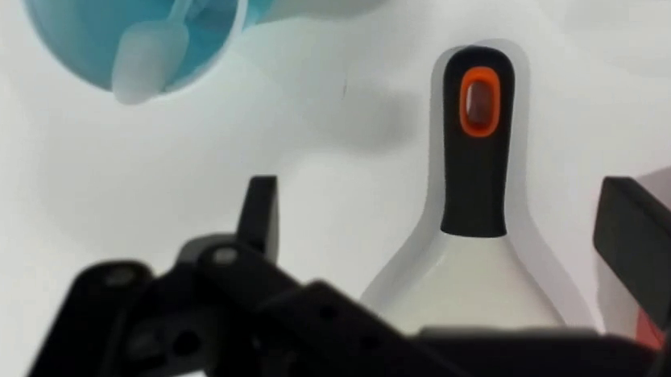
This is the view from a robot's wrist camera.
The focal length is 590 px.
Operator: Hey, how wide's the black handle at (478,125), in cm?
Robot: 3.5 centimetres
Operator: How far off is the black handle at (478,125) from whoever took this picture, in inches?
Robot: 12.9 inches
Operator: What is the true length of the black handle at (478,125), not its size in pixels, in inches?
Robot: 4.3 inches
